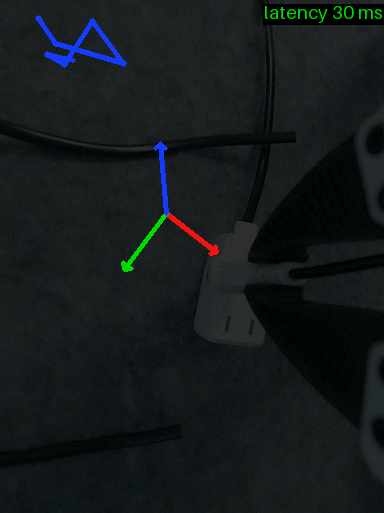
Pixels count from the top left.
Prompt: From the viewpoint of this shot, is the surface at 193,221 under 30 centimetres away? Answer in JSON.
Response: {"estimate": true}

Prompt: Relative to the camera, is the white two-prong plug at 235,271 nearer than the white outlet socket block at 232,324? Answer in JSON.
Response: {"estimate": true}

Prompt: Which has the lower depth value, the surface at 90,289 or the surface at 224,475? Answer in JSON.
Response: {"estimate": "surface at 90,289"}

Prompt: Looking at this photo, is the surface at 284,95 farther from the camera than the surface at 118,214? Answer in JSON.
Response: {"estimate": true}

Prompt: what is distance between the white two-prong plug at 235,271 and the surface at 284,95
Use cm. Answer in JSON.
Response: {"estimate_cm": 10.2}

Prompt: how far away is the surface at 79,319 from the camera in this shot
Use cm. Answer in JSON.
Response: {"estimate_cm": 15.3}

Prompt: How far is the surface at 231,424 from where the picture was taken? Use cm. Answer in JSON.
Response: {"estimate_cm": 18.5}

